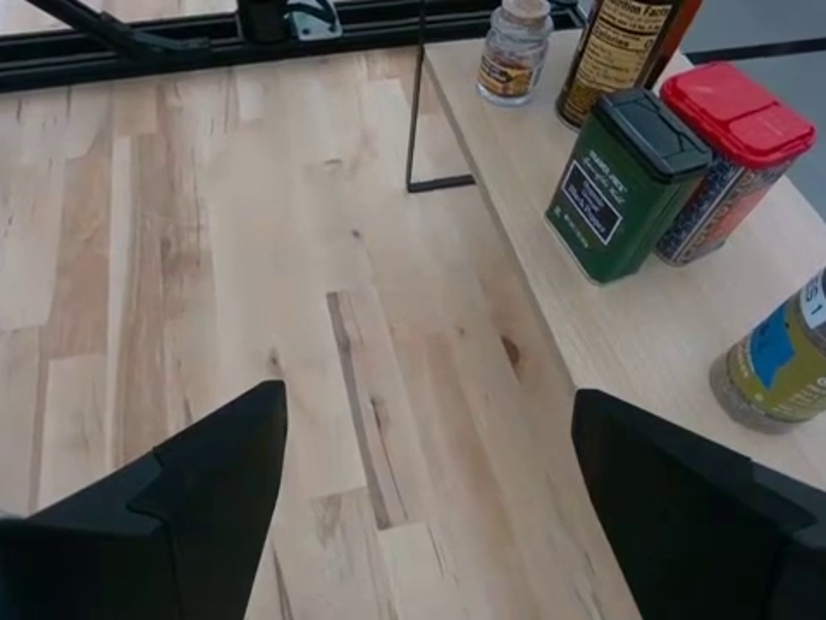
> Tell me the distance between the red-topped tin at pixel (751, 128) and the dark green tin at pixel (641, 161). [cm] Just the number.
6.0
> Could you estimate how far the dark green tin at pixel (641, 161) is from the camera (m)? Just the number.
0.248
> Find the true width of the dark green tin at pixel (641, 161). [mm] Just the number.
58
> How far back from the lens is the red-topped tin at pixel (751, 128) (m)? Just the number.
0.257
